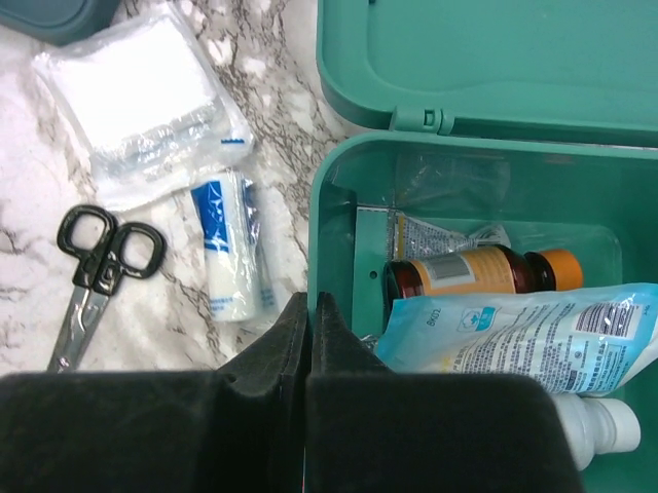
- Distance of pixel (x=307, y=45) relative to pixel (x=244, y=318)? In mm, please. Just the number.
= 178
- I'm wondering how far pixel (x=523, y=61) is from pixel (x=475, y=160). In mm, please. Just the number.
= 72
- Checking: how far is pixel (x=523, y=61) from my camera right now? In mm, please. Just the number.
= 175
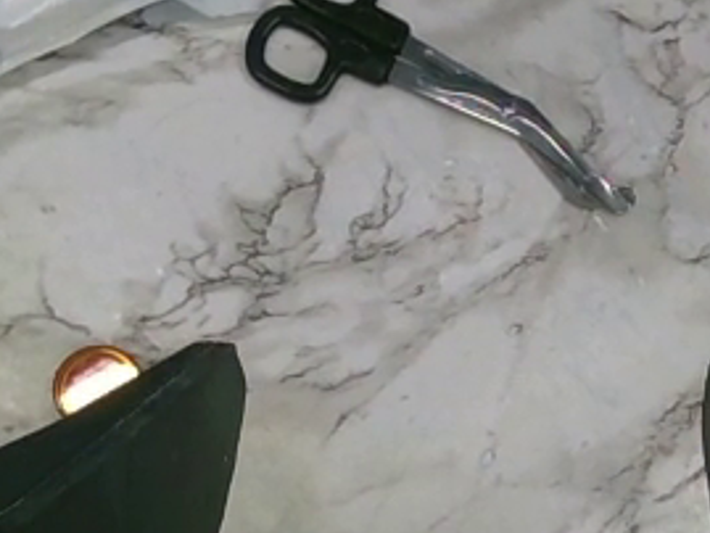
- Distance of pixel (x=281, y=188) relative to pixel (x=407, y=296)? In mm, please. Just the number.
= 55
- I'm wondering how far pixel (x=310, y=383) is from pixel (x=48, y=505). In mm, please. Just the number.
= 245
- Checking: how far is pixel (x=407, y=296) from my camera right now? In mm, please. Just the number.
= 349
